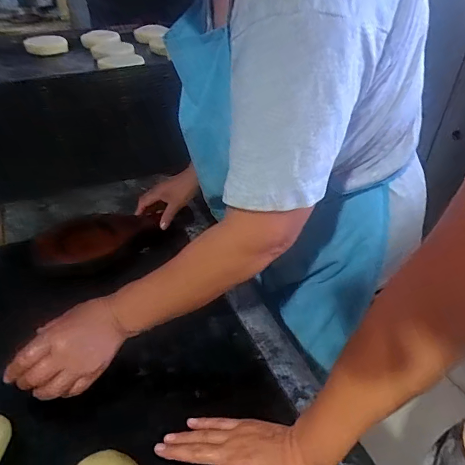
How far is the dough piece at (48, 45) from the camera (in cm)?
95.5
